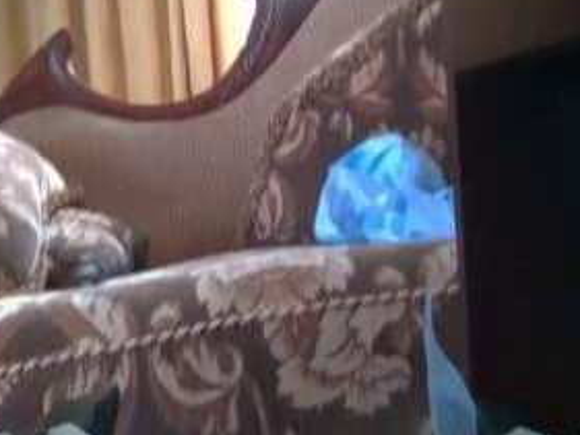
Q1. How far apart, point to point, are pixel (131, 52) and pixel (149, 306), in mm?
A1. 1620 mm

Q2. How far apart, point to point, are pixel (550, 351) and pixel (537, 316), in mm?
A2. 24 mm

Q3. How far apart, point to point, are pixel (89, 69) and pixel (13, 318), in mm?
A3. 1588 mm

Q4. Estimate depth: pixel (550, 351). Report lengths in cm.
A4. 49.7 cm

